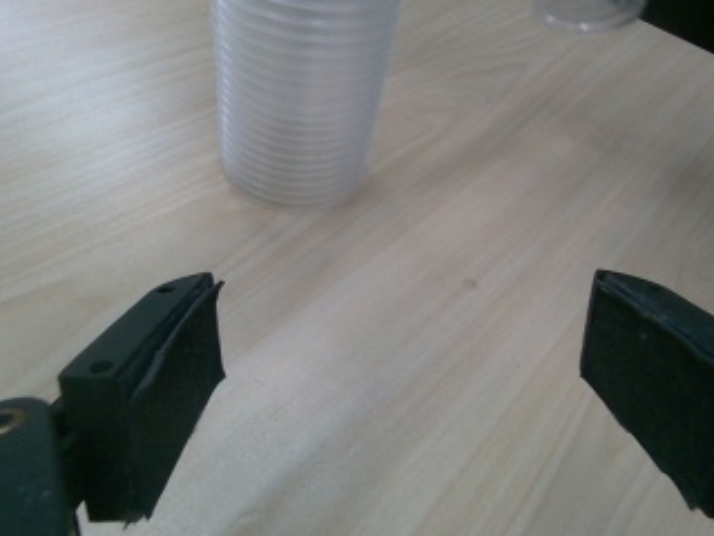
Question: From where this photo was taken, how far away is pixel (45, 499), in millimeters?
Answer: 50

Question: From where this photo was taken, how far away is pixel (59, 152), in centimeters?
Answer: 22.3

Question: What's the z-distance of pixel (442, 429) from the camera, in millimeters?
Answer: 171

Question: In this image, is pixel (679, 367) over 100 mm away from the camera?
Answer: no

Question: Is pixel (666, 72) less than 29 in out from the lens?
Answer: yes

